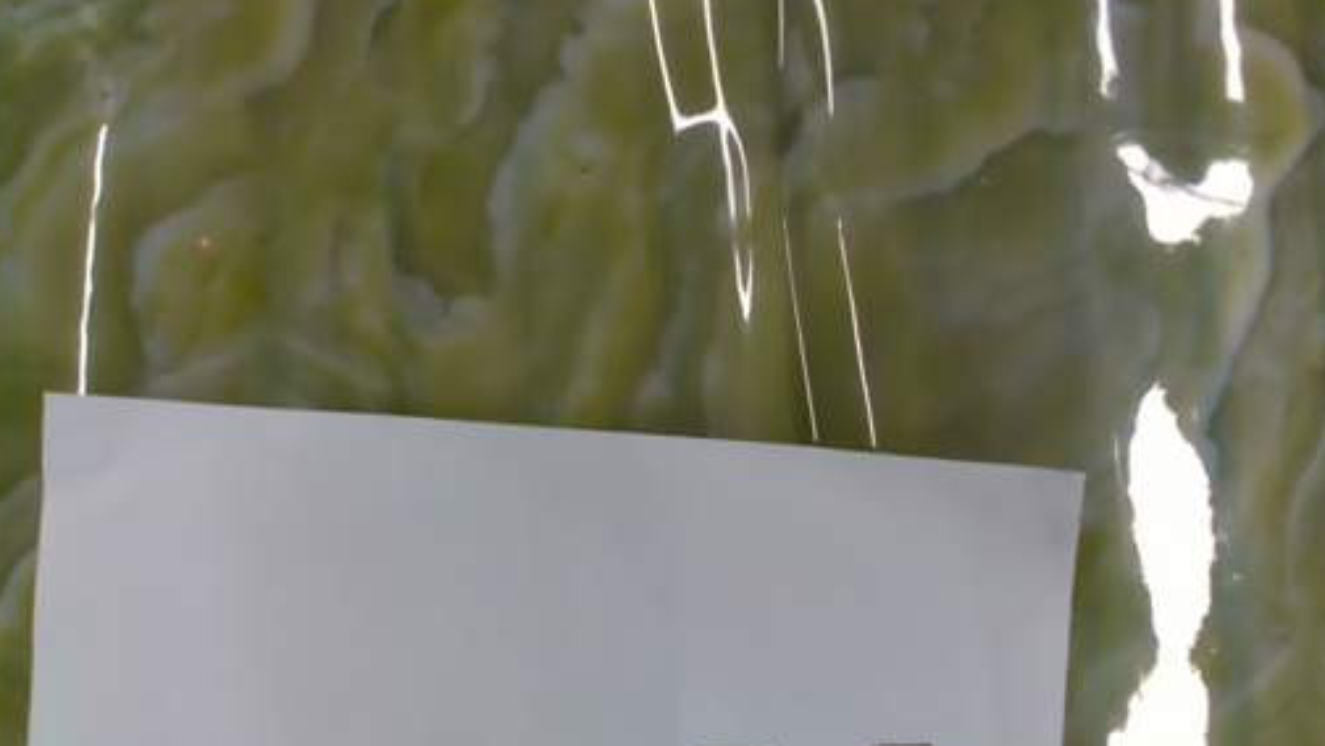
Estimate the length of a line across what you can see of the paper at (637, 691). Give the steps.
Physical span ≈ 30.2 cm
Opposite edges: (35, 658), (1061, 715)
Span in the image = √((1061 - 35)² + (715 - 658)²) = 1028 px
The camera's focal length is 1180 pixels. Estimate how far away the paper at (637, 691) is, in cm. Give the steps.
Depth = focal length × physical span / span in the image = 1180 × 30.2 / 1028 = 34.7 cm
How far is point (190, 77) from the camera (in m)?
0.35
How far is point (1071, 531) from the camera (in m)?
0.35
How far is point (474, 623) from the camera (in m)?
0.35
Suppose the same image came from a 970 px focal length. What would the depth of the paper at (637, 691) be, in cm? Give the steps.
Depth = focal length × physical span / span in the image = 970 × 30.2 / 1028 = 28.5 cm
